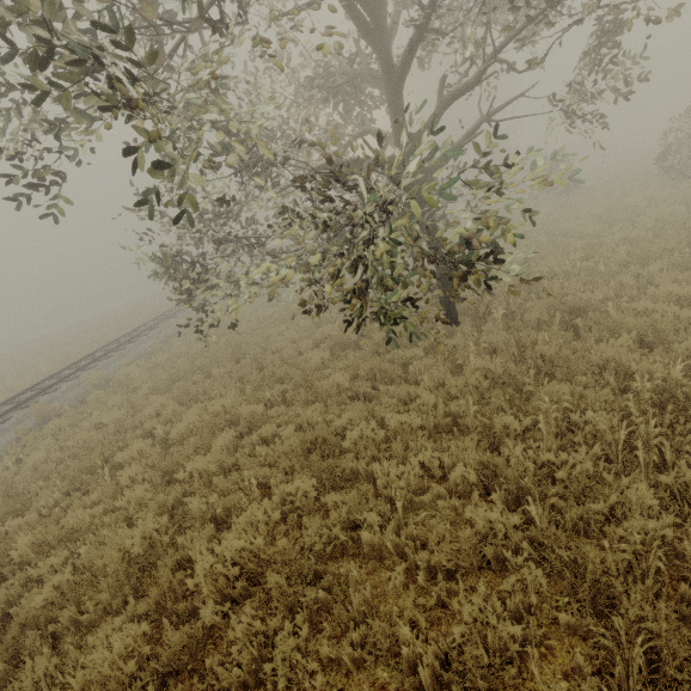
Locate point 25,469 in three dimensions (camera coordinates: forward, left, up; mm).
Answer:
(8857, 7553, -2933)

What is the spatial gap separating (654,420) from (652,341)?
2.68 meters

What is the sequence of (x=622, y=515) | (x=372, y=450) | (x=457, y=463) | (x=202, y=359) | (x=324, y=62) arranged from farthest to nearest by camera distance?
(x=202, y=359) > (x=324, y=62) > (x=372, y=450) > (x=457, y=463) > (x=622, y=515)

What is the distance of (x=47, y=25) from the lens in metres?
3.30

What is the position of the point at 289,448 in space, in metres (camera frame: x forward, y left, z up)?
(6.41, 0.94, -1.76)

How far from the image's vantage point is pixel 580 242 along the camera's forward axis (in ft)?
41.6

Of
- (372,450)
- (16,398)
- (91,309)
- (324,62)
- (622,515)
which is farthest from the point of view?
(91,309)

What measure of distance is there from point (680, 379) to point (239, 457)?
6369 millimetres

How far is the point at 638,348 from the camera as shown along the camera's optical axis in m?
6.74

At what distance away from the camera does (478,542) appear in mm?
3859

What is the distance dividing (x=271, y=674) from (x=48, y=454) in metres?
9.28

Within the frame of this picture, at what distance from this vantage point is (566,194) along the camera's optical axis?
2336cm

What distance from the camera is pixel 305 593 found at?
3.92 metres

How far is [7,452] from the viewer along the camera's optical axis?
407 inches

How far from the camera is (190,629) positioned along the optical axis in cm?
384

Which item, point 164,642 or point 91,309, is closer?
point 164,642

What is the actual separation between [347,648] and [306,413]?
171 inches

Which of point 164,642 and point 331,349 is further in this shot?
point 331,349

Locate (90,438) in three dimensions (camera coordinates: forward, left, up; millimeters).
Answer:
(8698, 5894, -2151)

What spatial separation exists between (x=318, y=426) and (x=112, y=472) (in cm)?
481

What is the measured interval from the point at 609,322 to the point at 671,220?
7658mm
